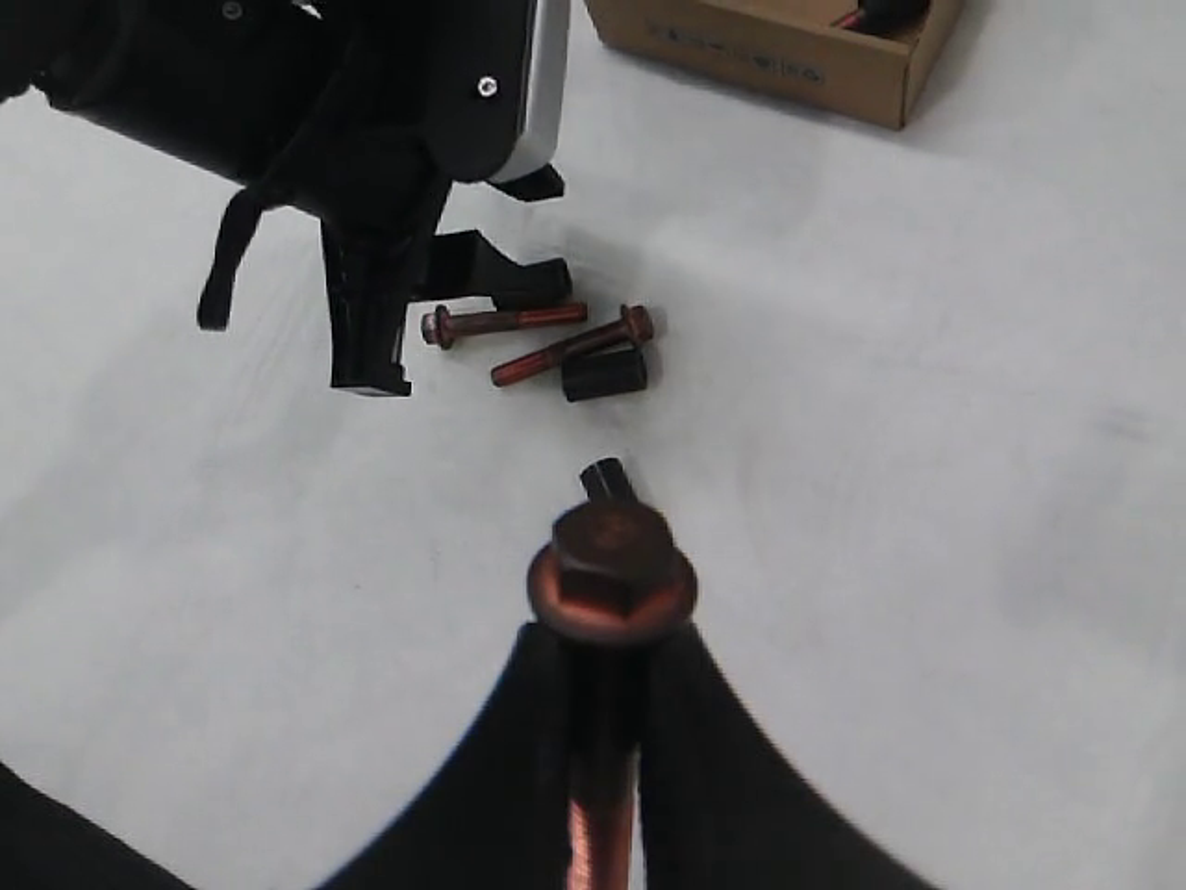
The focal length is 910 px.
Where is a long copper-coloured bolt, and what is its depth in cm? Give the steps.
Position in the image: (636, 329)
Endpoints: (494, 368), (650, 320)
Span in pixels = sqrt((650 - 494)^2 + (368 - 320)^2) = 163 px
Actual span ≈ 7.0 cm
Distance = focal length * actual span / span in pixels = 910 * 7.0 / 163 = 39.1 cm
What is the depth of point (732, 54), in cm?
38.3
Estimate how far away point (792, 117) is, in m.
0.391
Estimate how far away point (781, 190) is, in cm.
38.4
